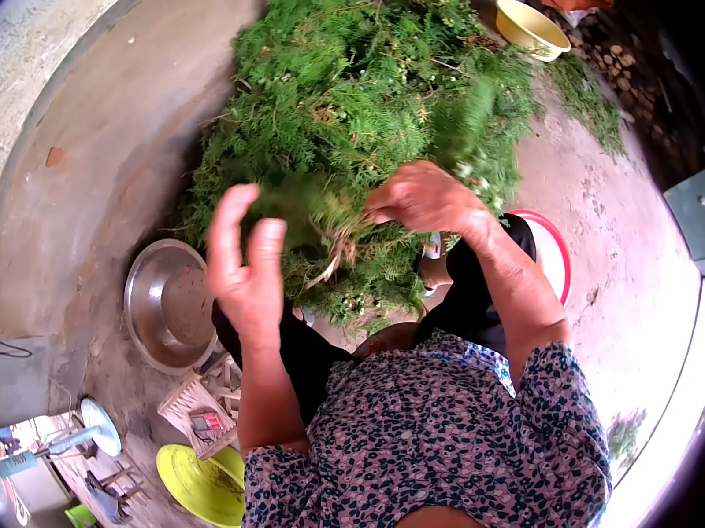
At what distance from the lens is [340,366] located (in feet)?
1.559

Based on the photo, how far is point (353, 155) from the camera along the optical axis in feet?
1.795

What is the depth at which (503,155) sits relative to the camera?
2.685 feet

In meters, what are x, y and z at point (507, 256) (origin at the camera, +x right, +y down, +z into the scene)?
(0.166, -0.008, 0.256)

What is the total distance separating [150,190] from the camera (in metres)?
0.767

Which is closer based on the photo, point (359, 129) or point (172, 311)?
point (359, 129)

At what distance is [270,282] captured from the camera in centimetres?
22.3

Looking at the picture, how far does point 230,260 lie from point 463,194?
0.223 m

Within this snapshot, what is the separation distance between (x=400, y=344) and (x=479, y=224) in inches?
13.73

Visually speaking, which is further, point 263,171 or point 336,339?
point 336,339

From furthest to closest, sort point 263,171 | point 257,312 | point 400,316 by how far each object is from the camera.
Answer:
point 400,316 → point 263,171 → point 257,312

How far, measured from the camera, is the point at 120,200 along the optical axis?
2.210 ft

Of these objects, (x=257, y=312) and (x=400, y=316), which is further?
(x=400, y=316)

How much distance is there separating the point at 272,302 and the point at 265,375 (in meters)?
0.088

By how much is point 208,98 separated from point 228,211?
0.839 meters

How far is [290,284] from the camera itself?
646 mm

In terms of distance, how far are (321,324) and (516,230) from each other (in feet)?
2.104

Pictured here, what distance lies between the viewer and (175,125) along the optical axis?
0.684 m

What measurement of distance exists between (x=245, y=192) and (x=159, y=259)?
92.0cm

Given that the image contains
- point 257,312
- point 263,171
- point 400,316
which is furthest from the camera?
point 400,316

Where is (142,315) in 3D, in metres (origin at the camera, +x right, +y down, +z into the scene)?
(-0.832, 0.212, 0.827)

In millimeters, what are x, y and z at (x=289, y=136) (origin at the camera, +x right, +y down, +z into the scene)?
(-121, -256, 491)

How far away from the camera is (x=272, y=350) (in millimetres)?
245
